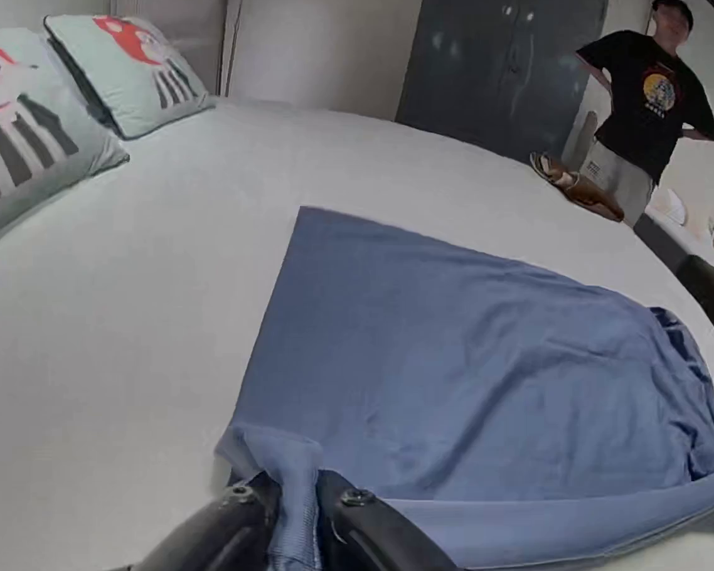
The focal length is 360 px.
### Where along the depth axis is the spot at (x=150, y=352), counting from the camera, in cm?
It's roughly 23.5 cm from the lens.

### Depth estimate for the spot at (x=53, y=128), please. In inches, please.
It's about 14.1 in away.

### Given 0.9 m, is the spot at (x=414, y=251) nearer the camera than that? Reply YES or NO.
YES.

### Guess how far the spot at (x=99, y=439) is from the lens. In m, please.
Estimated at 0.170 m.

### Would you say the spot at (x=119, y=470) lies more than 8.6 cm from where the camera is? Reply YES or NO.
YES.

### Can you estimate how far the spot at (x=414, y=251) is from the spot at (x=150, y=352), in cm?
I'd say 31.7 cm.

